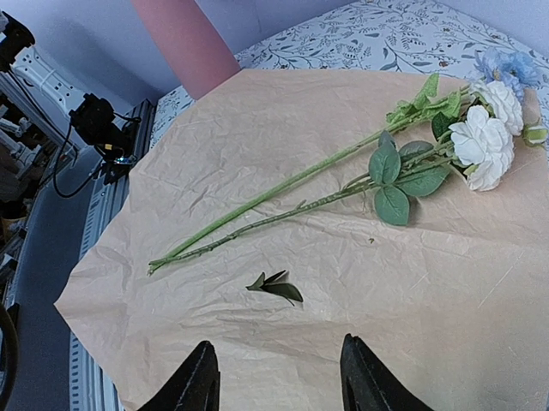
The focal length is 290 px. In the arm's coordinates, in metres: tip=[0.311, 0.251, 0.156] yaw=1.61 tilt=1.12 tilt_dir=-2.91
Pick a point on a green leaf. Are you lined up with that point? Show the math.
Green leaf: at (391, 203)
Spot straight below the gripper: (335, 367)
Offset right in the image ≈ 0.063 m
Offset up in the image ≈ 0.140 m
Image right, in the arm's axes = (cos(yaw), sin(yaw)) = (cos(1.61), sin(1.61)) = (-0.039, 0.999)
Image up, in the arm's axes = (-sin(yaw), cos(yaw)) = (-0.999, -0.039)
Move = offset right × image right + offset up × image up = 0.063 × (-0.039, 0.999) + 0.140 × (-0.999, -0.039) = (-0.142, 0.057) m
Goal = tip + move = (0.311, 0.251) + (-0.142, 0.057) = (0.169, 0.308) m
Length of the move = √((-0.142)² + 0.057²) = 0.153 m
Lined up (within 0.02 m)? 0.153 ≥ 0.02, so no
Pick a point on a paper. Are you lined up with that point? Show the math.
Paper: at (444, 294)
Spot straight below the gripper: (335, 367)
Offset right in the image ≈ 0.088 m
Offset up in the image ≈ 0.046 m
Image right, in the arm's axes = (cos(yaw), sin(yaw)) = (cos(1.61), sin(1.61)) = (-0.039, 0.999)
Image up, in the arm's axes = (-sin(yaw), cos(yaw)) = (-0.999, -0.039)
Move = offset right × image right + offset up × image up = 0.088 × (-0.039, 0.999) + 0.046 × (-0.999, -0.039) = (-0.049, 0.086) m
Goal = tip + move = (0.311, 0.251) + (-0.049, 0.086) = (0.262, 0.337) m
Length of the move = √((-0.049)² + 0.086²) = 0.099 m
Lined up (within 0.02 m)? 0.099 ≥ 0.02, so no
